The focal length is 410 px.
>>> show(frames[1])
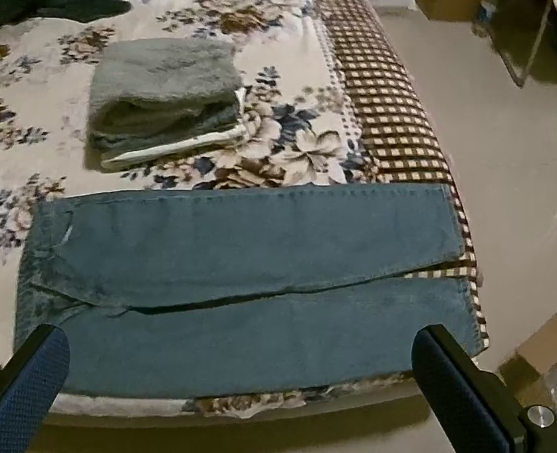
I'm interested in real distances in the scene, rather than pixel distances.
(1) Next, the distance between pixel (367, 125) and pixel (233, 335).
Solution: 467mm.
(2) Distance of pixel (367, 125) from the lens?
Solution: 778mm.
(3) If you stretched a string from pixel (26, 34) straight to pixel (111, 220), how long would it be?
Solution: 802mm.
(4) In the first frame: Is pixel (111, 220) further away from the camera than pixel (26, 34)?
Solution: No.
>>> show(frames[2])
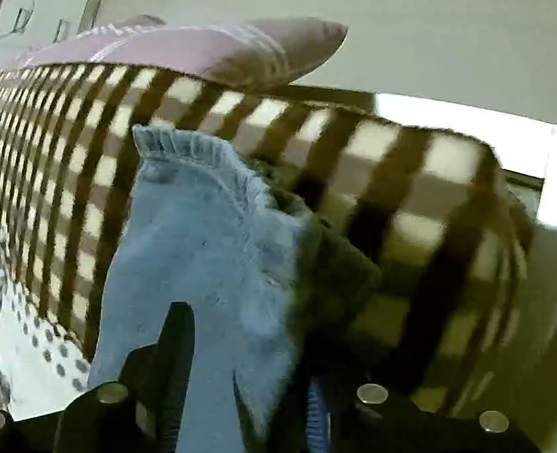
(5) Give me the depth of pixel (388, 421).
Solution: 68mm.
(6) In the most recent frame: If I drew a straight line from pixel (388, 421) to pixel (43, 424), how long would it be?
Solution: 66mm.
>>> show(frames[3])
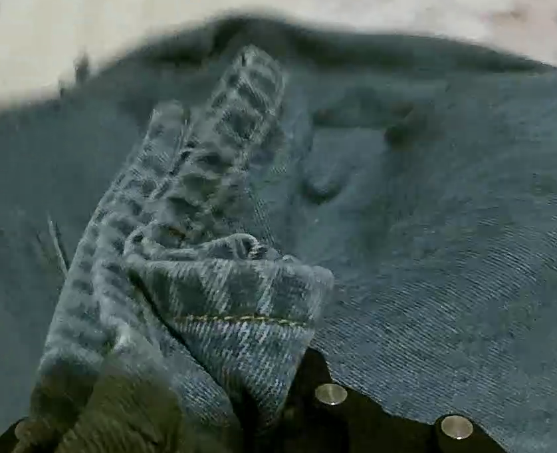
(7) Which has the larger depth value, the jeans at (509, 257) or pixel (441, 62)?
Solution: Pixel (441, 62).
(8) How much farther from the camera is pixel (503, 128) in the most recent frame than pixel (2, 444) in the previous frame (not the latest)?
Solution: 98mm.
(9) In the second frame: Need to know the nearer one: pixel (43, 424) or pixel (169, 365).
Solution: Pixel (43, 424).
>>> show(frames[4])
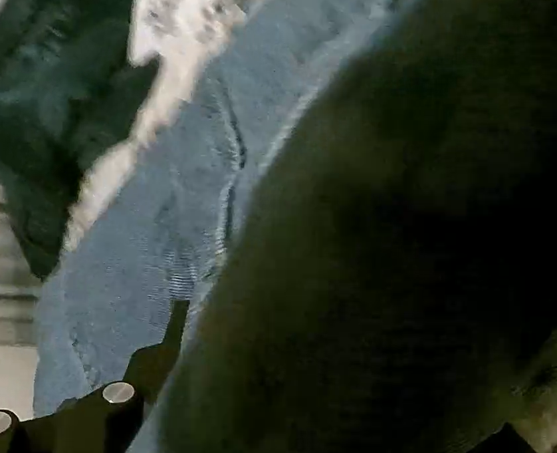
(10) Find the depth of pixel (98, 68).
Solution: 1035mm.
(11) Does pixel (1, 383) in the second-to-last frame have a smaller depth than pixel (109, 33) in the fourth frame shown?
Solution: Yes.
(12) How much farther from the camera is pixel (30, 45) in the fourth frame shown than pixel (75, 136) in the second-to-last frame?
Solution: 972mm.
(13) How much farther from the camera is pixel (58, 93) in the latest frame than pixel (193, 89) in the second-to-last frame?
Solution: 859mm.
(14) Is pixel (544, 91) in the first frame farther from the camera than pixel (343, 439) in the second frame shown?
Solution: Yes.
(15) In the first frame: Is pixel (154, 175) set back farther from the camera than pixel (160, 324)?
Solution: Yes.
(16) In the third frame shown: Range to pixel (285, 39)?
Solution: 183mm.
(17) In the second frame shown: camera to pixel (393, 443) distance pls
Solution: 63mm.
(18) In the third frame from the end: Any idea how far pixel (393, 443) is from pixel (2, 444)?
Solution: 70mm.
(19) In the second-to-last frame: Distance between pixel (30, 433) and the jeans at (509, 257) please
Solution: 155mm.
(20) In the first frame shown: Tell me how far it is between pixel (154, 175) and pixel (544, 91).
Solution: 1758mm.
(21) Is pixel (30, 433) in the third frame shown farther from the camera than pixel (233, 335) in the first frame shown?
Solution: No.
